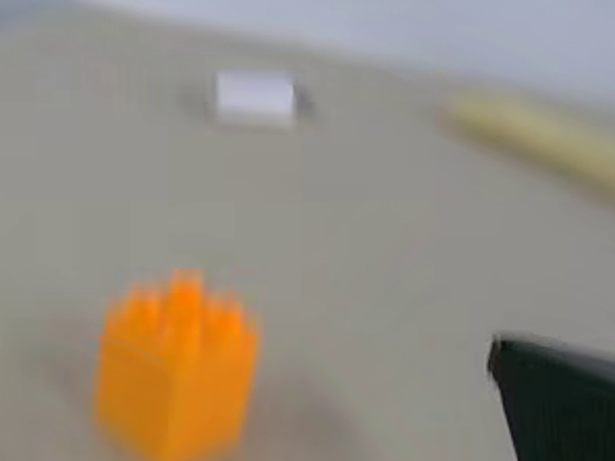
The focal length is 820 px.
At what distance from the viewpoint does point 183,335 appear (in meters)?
0.218

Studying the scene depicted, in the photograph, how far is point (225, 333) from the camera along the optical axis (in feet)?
0.737

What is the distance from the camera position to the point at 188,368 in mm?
211

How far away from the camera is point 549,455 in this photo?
9.2 cm

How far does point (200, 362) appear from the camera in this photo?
0.213 metres

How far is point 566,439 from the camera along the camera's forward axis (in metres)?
0.089
